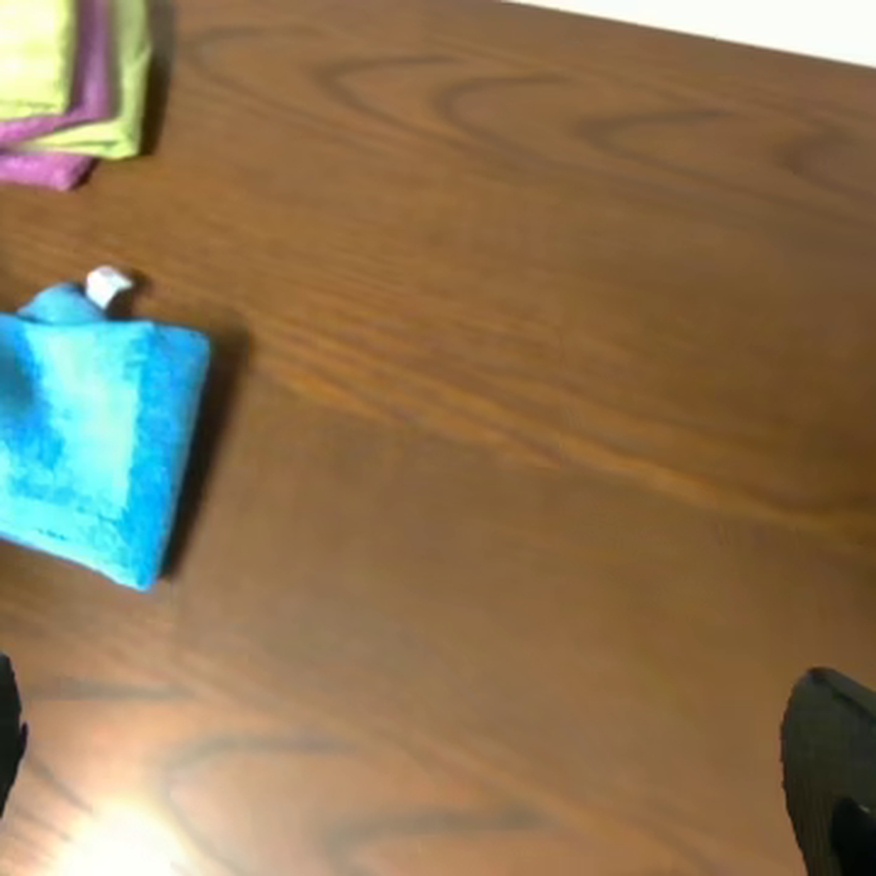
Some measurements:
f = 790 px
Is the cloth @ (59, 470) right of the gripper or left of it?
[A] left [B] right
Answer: A
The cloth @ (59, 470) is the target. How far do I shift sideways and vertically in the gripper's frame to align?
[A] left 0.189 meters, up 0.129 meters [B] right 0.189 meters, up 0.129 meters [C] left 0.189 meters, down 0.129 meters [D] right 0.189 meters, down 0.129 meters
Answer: C
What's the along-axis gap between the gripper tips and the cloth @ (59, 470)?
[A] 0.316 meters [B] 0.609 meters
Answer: A
